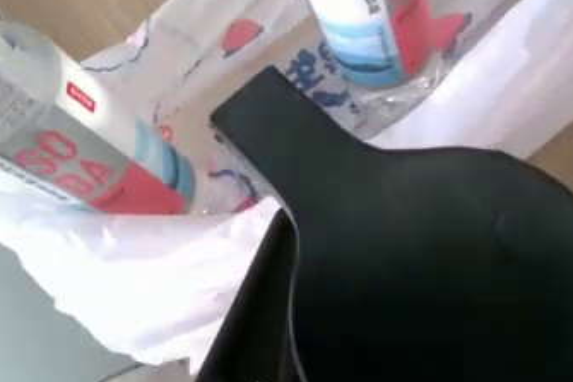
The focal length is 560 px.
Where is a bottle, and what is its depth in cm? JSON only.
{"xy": [17, 108], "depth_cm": 20.8}
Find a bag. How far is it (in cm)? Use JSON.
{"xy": [166, 271], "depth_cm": 25.1}
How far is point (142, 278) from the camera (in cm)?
25.5
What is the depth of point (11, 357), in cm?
126.7
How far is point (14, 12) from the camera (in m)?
0.427
